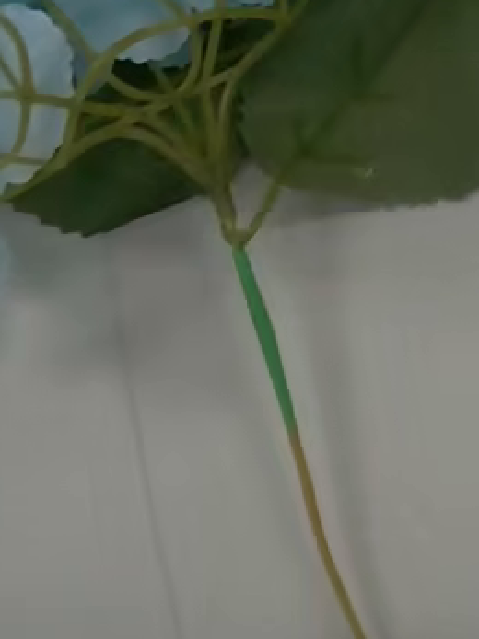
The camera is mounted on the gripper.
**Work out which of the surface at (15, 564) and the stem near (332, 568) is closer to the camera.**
The stem near (332, 568) is nearer the lens.

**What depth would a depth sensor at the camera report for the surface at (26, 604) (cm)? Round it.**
I'd estimate 21 cm.

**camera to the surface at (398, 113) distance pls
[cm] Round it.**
Somewhere near 18 cm.

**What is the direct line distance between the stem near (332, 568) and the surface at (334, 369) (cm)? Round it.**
Roughly 5 cm in a straight line.

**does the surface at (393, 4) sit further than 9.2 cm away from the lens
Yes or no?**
yes

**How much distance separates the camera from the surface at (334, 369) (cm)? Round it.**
About 18 cm from the camera.

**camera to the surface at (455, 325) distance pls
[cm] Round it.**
The depth is 17 cm.

